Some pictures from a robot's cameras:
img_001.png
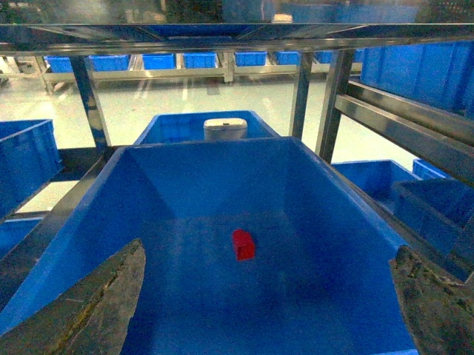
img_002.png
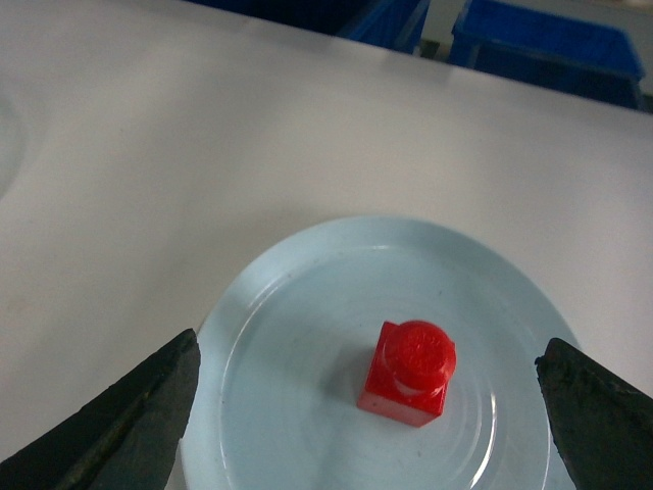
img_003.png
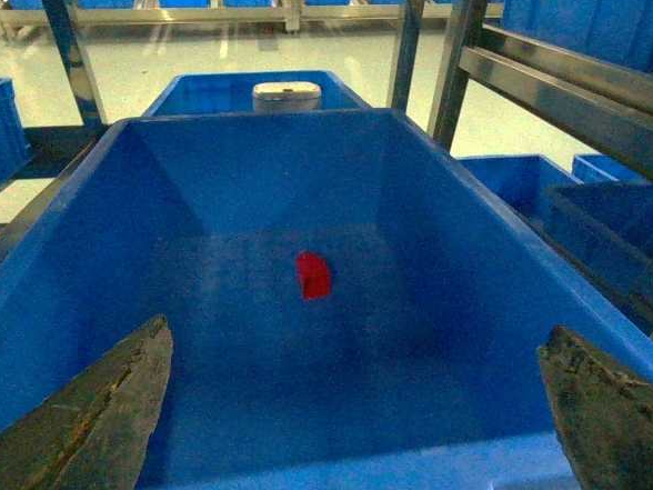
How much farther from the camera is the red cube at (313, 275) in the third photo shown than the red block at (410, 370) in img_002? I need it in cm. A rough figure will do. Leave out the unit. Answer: 36
